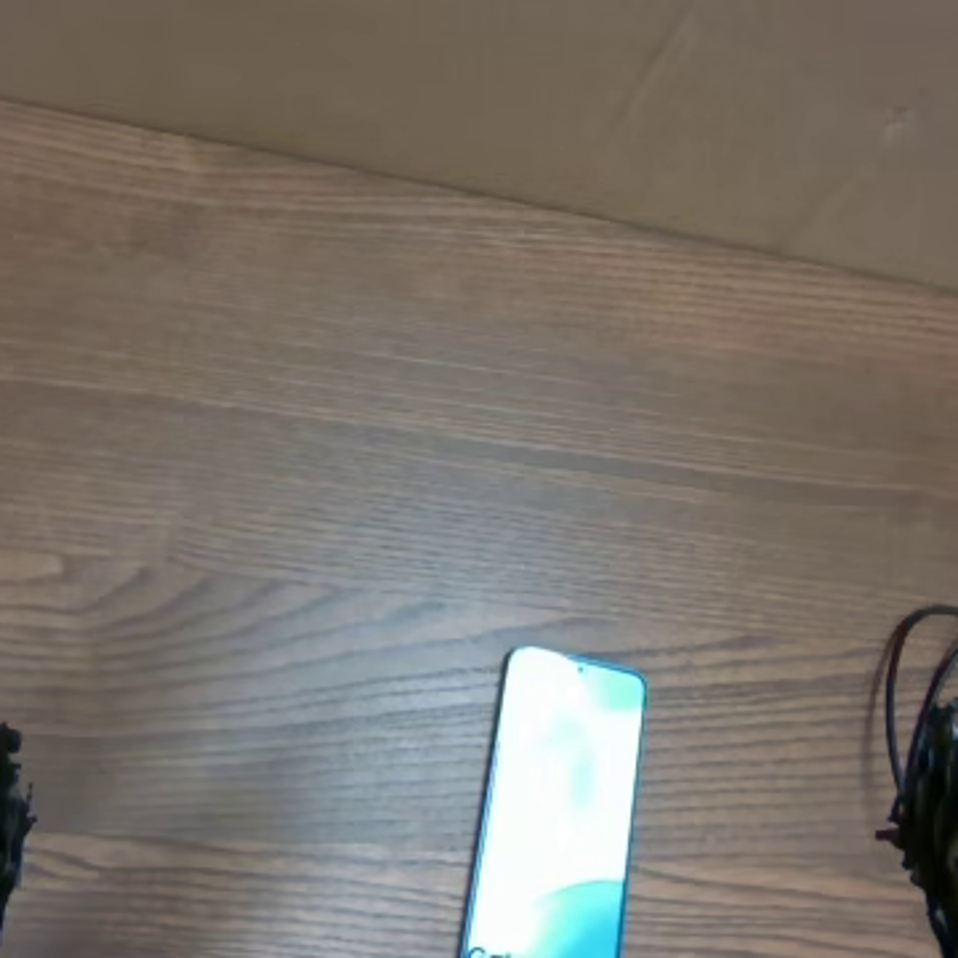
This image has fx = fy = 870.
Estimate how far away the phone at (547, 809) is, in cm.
43.8
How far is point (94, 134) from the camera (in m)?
0.49
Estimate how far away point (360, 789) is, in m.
0.41
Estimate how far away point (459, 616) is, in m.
0.45
